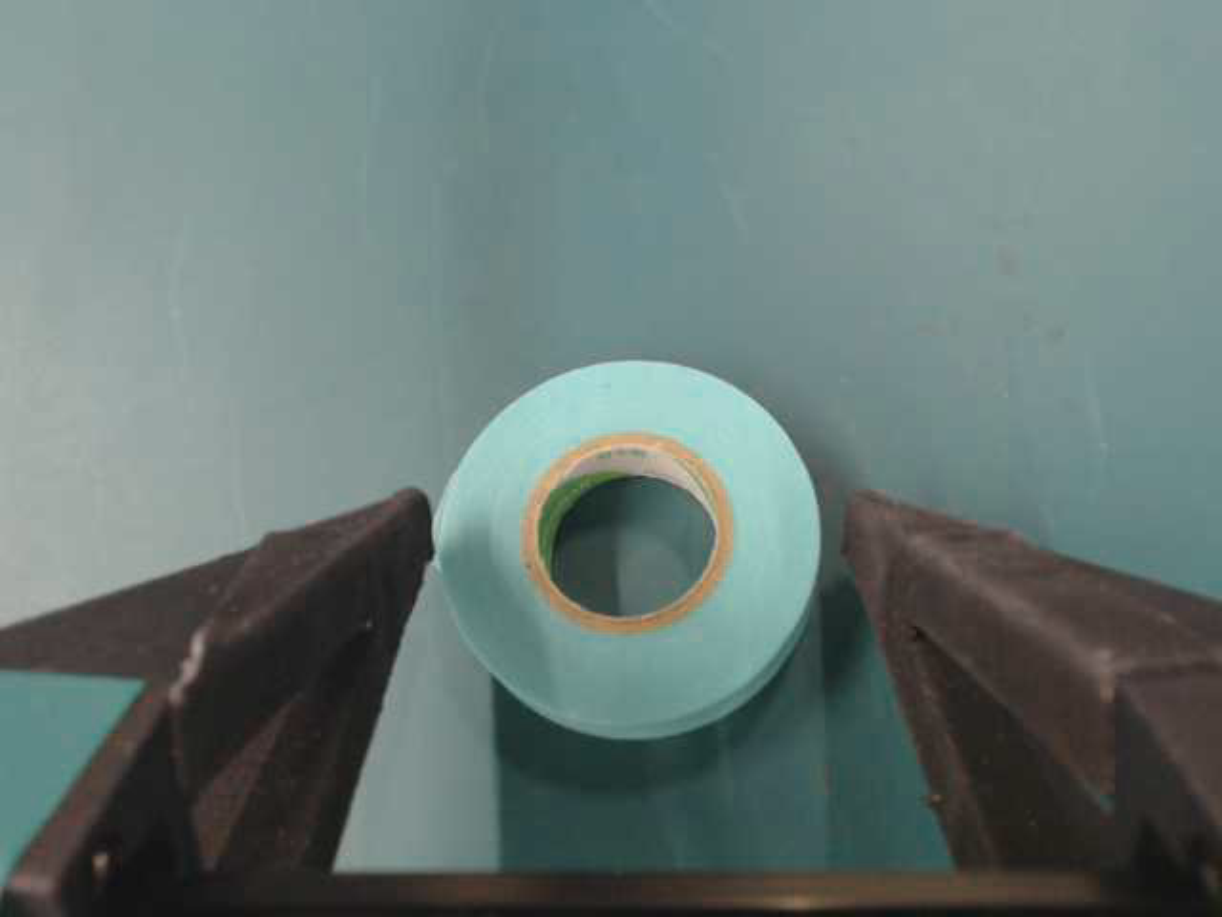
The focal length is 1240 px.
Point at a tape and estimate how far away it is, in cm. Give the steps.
Position in the image: (659, 673)
Endpoints: (499, 681), (767, 414)
Size in the image = √((767 − 499)² + (681 − 414)²) = 378 px
Physical size ≈ 5.3 cm
Depth = focal length × physical size / size in the image = 1240 × 5.3 / 378 = 17.4 cm
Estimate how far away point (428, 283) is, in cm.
20.2
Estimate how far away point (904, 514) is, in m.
0.14
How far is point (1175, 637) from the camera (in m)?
0.10
